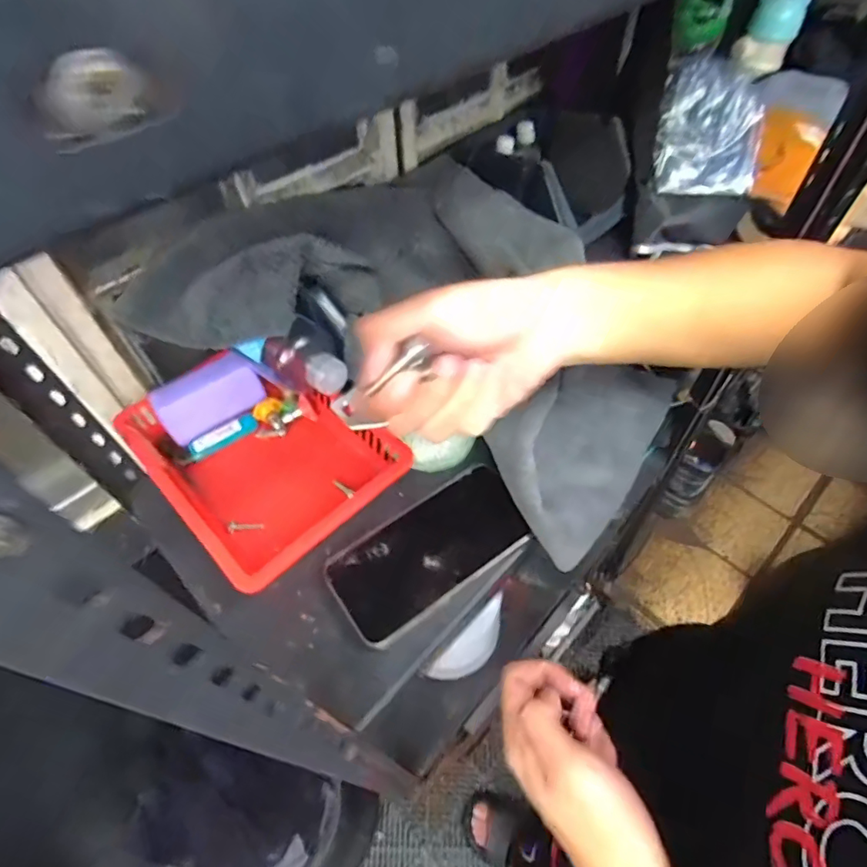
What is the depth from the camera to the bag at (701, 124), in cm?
59.2
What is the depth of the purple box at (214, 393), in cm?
46.9
